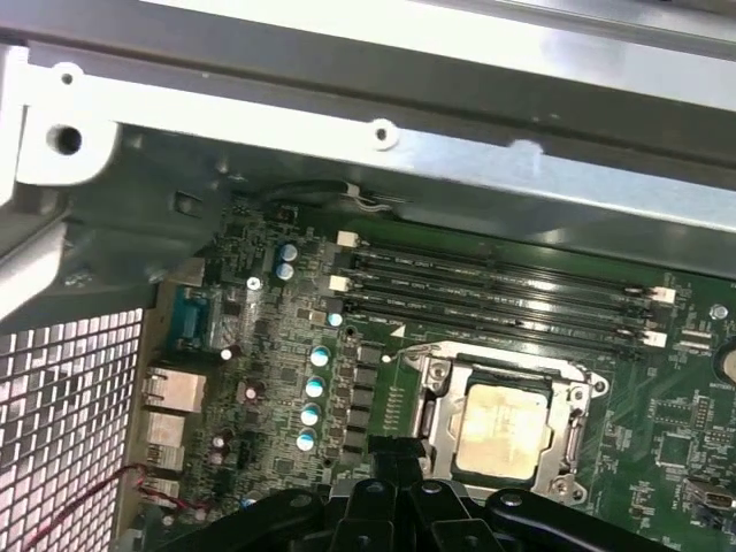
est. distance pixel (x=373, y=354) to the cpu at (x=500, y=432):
7.3 cm.
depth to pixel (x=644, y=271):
22.4 cm.
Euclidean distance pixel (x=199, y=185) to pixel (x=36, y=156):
7.3 cm.
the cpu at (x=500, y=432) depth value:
22.0 cm.
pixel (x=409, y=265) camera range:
22.3 cm.
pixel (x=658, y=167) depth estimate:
7.3 cm.
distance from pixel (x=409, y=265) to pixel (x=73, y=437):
15.2 cm.
